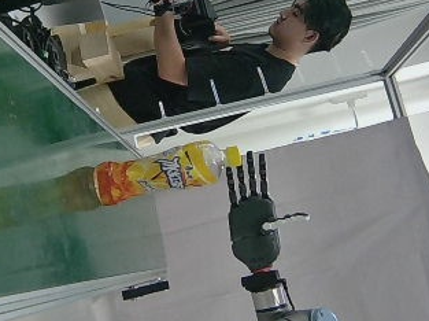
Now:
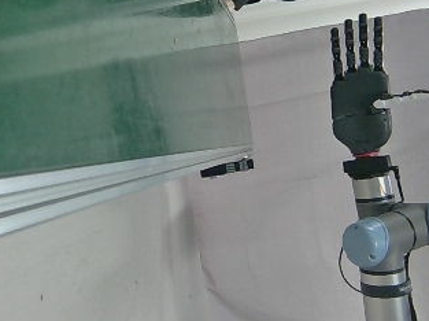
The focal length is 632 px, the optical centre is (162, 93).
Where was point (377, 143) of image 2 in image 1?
[269, 259]
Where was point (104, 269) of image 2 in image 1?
out of view
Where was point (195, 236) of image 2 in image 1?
out of view
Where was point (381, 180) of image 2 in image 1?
[274, 291]
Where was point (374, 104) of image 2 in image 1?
[263, 227]
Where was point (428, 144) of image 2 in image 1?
[319, 257]
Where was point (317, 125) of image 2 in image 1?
[225, 245]
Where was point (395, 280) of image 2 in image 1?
out of view
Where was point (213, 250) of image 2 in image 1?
out of view
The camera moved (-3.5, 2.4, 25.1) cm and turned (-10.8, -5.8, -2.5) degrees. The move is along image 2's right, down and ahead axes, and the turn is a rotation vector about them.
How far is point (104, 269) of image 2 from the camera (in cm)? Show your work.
In image 1: out of view, so can't triangulate
Depth by eye ≈ 91.6 cm
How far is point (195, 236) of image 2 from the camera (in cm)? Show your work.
In image 1: out of view, so can't triangulate
Depth by eye ≈ 160.7 cm
